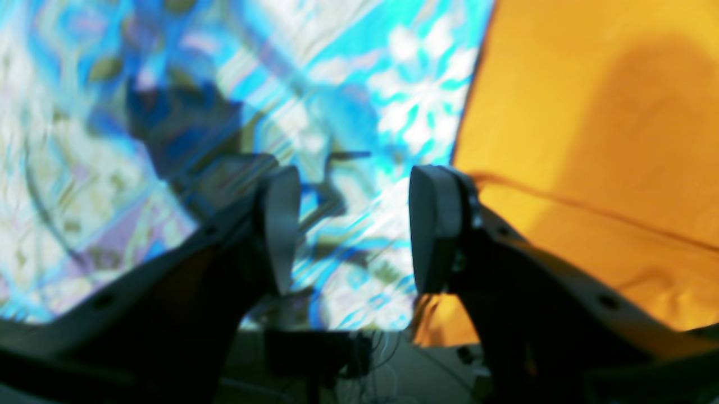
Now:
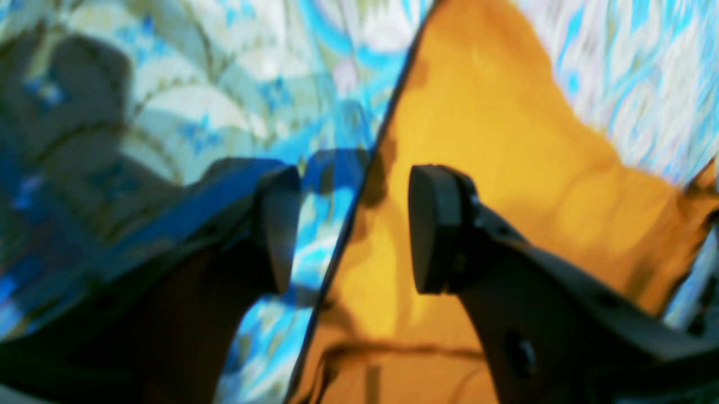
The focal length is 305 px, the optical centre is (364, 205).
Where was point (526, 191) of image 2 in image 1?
[694, 22]
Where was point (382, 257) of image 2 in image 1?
[518, 92]
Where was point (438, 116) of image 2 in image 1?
out of view
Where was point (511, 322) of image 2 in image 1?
on the gripper
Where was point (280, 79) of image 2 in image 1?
out of view
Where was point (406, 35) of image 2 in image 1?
out of view
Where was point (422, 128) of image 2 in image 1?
out of view
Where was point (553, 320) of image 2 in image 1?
on the gripper
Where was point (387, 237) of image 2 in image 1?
[523, 68]
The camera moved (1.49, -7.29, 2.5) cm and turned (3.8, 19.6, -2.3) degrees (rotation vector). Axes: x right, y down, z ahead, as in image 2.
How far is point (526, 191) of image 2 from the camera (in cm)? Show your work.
Same point in image 1: (694, 22)
Lens distortion: too large to triangulate
Depth: about 19.4 cm
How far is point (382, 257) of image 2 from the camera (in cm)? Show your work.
Same point in image 1: (518, 92)
Lens distortion: small
With the camera's turn undone = (518, 92) rotated by (-3.8, -19.6, 2.3) degrees = (404, 128)
Shift in y = 128 - 257 = -129 px
Pixels from centre = 128 - 205 = -77 px
Depth = (focal length * move down - pixels from centre * move ahead) / shift = (305 * (-7.29) - (-77) * 2.5) / (-129) = (-2223.45 - (-192.5)) / (-129) = -2030.95 / (-129) = 15.7 cm
